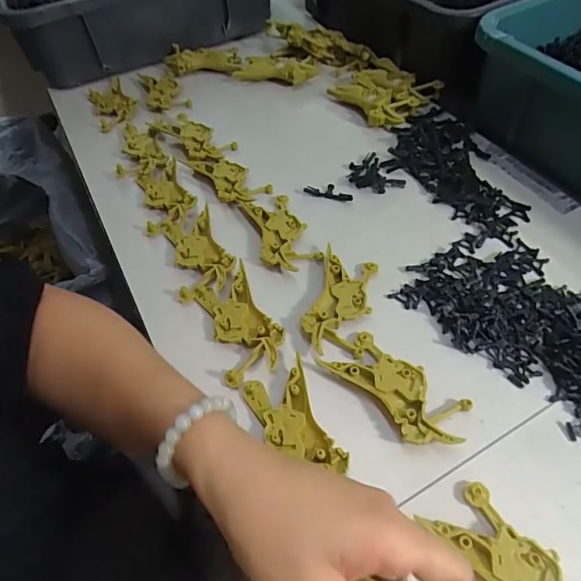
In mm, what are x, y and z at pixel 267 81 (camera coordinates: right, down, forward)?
(-30, -275, 576)

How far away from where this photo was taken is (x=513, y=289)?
35.4cm

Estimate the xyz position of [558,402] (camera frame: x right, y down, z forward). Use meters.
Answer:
(0.184, 0.077, 0.301)

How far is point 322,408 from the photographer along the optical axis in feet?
1.044

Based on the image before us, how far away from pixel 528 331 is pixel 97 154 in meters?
0.482

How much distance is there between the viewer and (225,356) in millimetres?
339

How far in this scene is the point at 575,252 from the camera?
0.377 meters

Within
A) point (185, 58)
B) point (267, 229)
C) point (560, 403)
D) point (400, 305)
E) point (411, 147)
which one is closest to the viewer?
point (560, 403)

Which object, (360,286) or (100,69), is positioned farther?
(100,69)

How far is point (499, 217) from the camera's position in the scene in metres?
0.405

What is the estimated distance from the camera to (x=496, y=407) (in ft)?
0.994

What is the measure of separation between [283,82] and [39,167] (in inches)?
16.11

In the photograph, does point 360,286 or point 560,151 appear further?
point 560,151

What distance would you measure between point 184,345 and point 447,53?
1.407 ft

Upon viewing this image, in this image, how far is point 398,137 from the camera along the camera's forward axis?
47.5cm

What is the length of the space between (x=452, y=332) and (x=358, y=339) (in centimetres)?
7.2

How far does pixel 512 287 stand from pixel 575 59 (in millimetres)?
264

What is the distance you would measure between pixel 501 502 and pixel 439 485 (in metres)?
0.036

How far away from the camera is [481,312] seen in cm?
33.7

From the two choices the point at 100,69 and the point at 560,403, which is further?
the point at 100,69

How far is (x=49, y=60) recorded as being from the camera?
0.588 metres

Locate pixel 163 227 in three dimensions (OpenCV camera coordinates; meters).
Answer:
(-0.122, -0.061, 0.420)

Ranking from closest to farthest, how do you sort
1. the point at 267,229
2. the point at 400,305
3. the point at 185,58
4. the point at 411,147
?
the point at 400,305 → the point at 267,229 → the point at 411,147 → the point at 185,58
